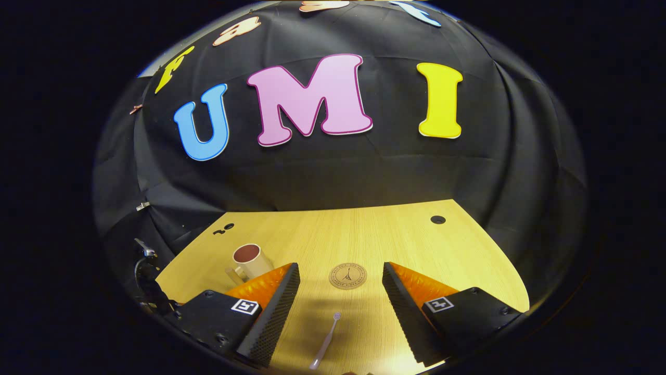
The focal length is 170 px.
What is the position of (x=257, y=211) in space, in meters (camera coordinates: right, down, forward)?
(-0.356, 0.101, 0.724)

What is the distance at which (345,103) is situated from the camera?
42.2 cm

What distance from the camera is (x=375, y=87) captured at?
392mm

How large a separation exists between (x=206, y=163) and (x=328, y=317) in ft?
2.400

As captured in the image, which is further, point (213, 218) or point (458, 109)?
point (213, 218)

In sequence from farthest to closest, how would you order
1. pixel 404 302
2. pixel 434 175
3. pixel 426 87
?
pixel 434 175 → pixel 426 87 → pixel 404 302

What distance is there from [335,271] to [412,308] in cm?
34.0

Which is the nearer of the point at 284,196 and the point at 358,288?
the point at 358,288

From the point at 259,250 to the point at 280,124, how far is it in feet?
1.348

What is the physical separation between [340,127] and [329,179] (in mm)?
207

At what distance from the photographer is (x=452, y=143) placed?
45.6 centimetres

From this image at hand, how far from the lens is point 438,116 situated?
41.4cm

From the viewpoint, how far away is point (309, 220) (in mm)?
628

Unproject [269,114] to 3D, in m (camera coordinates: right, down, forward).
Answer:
(-0.199, -0.272, 0.440)

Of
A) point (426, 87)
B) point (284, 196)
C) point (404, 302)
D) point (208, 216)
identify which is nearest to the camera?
point (404, 302)

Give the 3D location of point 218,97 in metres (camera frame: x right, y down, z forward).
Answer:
(-0.408, -0.381, 0.388)

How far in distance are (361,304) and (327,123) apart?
1.748ft

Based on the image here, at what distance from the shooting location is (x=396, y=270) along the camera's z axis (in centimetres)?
12.1

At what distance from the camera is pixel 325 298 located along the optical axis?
11.53 inches

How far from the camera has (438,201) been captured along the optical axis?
59.3 centimetres

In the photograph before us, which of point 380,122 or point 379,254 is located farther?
point 380,122

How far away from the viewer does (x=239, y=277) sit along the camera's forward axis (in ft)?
0.909

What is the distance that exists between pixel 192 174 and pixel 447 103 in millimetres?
1084
